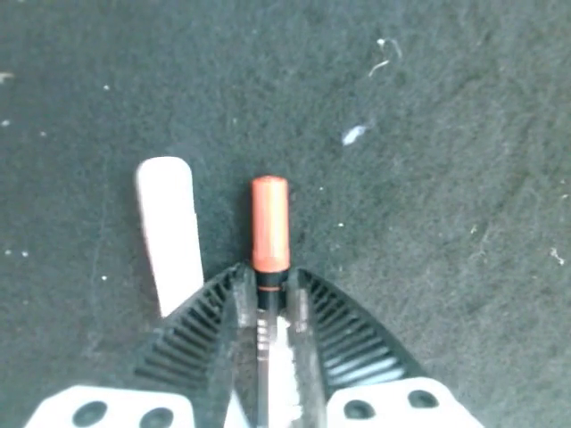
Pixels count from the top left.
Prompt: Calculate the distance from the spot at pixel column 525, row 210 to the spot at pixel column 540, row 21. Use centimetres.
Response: roughly 6.5 cm

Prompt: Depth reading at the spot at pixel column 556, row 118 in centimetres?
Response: roughly 14.2 cm

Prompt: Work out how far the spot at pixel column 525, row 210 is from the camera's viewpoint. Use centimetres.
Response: roughly 14.7 cm

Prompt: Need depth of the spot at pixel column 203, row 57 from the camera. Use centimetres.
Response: roughly 12.3 cm

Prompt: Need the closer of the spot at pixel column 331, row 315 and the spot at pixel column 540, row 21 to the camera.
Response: the spot at pixel column 331, row 315

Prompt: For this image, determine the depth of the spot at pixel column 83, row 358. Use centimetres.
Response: roughly 13.3 cm

